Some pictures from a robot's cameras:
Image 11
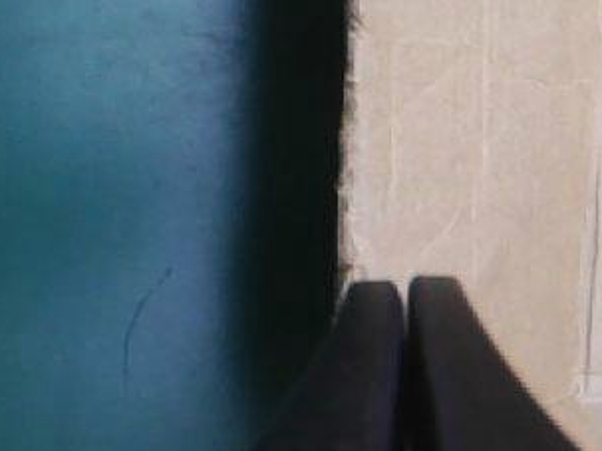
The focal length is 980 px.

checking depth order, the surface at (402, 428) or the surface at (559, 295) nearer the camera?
the surface at (402, 428)
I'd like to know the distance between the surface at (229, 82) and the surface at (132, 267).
4.6 centimetres
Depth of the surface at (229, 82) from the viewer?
22.2 centimetres
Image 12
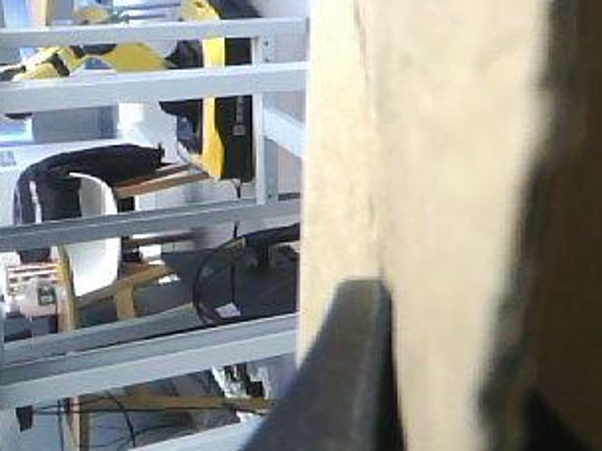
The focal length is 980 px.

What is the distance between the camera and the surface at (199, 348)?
226.9 centimetres
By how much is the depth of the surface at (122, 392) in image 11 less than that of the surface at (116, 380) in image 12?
192.8 centimetres
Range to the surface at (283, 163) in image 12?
355.1 centimetres
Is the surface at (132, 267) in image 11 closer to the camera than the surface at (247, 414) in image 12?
yes
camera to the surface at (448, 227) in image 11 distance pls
24.5 centimetres
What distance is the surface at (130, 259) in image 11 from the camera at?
22.5 centimetres
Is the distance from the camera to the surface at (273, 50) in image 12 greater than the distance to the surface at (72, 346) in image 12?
yes
